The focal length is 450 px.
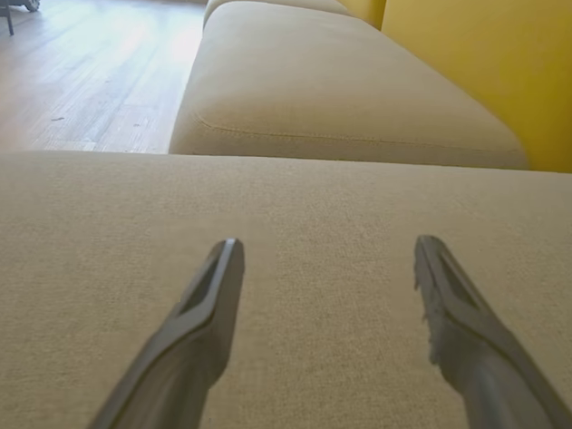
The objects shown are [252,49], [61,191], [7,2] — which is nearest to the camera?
[61,191]

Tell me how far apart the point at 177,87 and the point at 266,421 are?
1.58m

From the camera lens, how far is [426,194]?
404 millimetres

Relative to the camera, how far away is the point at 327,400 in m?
0.23

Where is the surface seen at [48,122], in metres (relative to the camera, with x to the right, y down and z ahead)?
(-0.680, -0.265, 1.308)

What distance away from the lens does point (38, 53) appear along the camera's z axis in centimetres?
180.3

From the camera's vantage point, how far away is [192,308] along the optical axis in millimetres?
86

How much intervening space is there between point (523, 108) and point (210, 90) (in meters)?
0.54

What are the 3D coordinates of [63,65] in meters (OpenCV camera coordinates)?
(-0.846, -0.567, 1.707)

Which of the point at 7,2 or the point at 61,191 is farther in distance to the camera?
the point at 7,2

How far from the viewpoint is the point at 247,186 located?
39.5 centimetres

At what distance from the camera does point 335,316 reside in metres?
0.27

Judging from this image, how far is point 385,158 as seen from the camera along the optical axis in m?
0.66

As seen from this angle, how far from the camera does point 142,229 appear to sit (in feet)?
1.08

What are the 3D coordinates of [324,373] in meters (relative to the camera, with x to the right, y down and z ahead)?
(0.020, 0.083, 0.238)

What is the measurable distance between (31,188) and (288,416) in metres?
0.28

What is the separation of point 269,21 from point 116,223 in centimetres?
94.7

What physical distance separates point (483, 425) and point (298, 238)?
26.1 centimetres

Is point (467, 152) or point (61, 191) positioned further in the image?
point (467, 152)

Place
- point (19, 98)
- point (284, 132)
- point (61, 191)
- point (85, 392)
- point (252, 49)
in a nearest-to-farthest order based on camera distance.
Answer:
point (85, 392) → point (61, 191) → point (284, 132) → point (252, 49) → point (19, 98)

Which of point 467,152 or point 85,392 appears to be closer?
point 85,392

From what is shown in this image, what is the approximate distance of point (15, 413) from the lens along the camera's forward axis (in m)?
0.21

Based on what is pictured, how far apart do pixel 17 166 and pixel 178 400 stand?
1.338 ft
